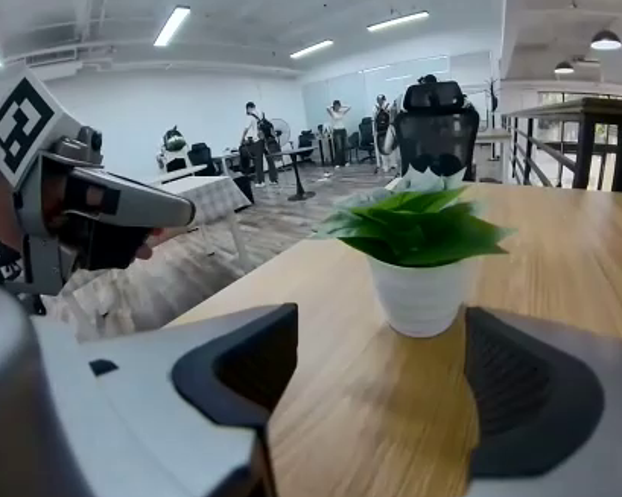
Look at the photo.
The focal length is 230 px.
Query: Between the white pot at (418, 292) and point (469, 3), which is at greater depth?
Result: That would be point (469, 3).
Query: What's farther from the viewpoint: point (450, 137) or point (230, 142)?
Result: My answer is point (230, 142).
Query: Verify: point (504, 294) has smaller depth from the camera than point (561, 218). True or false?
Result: True
